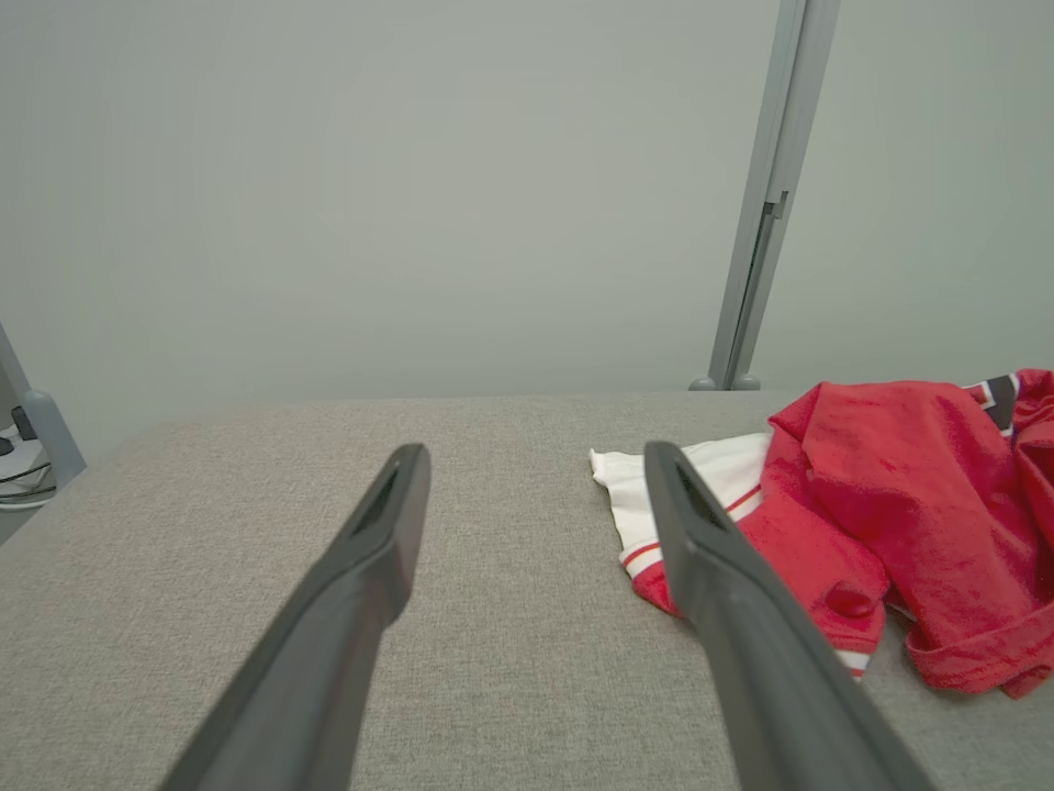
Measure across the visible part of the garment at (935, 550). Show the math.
Physical size ≈ 15.0 cm
Edge pixels: (924, 382), (944, 687)
Size in the image = √((944 - 924)² + (687 - 382)²) = 306 px
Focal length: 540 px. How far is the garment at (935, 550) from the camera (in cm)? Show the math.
Distance from the camera = focal length × physical size / size in the image = 540 × 15.0 / 306 = 26.5 cm
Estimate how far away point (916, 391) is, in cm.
28.4
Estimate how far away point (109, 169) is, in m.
0.59
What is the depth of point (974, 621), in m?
0.23
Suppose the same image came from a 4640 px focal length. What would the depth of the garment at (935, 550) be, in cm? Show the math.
Distance from the camera = focal length × physical size / size in the image = 4640 × 15.0 / 306 = 227.5 cm
